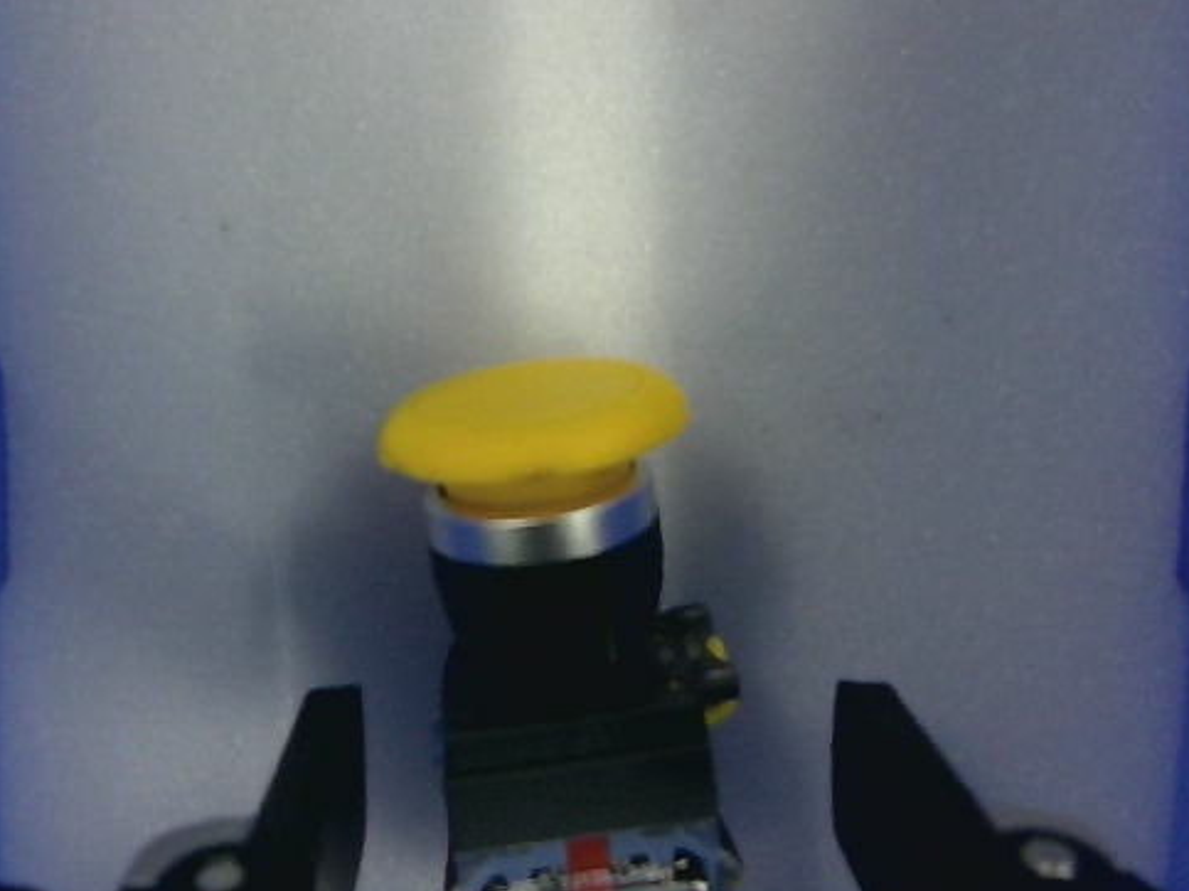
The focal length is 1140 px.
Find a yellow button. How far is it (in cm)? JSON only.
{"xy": [520, 439], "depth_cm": 13.2}
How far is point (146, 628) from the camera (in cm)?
16.5
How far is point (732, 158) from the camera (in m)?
0.161
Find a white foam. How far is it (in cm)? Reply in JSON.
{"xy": [779, 72], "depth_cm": 16.0}
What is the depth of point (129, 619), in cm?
16.5
